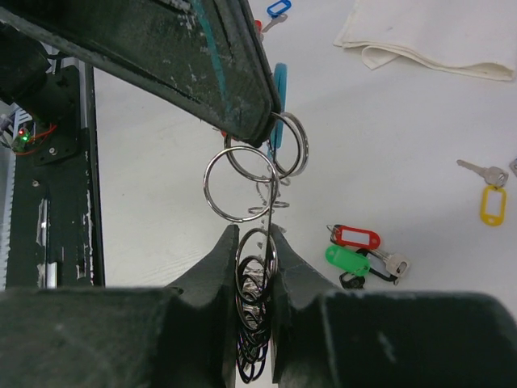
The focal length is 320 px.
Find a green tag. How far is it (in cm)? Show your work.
Location: (350, 262)
Edge pixels: (325, 251), (368, 269)
Size in the image = sqrt((368 - 325)^2 + (269 - 251)^2) = 47 px
Physical size ≈ 4.8 cm
Depth = focal length * physical size / size in the image = 320 * 4.8 / 47 = 32.7 cm
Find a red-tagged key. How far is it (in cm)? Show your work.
Location: (345, 236)
Edge pixels: (332, 233), (380, 243)
Size in the image = sqrt((380 - 332)^2 + (243 - 233)^2) = 49 px
Physical size ≈ 5.3 cm
Depth = focal length * physical size / size in the image = 320 * 5.3 / 49 = 34.6 cm
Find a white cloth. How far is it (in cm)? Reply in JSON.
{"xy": [464, 36], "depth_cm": 43.7}
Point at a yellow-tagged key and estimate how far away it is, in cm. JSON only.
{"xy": [494, 197], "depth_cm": 34.7}
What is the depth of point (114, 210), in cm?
41.9
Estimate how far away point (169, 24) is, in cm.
7.8
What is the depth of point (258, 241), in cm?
37.1
